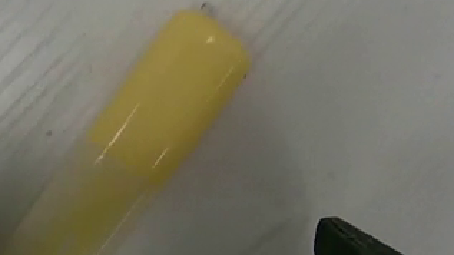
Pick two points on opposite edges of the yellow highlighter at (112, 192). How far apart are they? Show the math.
Real size ≈ 2.3 cm
Endpoints: (68, 160), (138, 212)
Size in the image = √((138 - 68)² + (212 - 160)²) = 87 px
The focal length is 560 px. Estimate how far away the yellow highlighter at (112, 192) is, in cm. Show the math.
Depth = focal length × real size / size in the image = 560 × 2.3 / 87 = 14.8 cm
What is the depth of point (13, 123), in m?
0.143
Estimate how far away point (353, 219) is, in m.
0.155
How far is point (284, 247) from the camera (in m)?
0.154
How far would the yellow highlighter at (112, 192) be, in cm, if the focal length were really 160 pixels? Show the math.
Depth = focal length × real size / size in the image = 160 × 2.3 / 87 = 4.2 cm
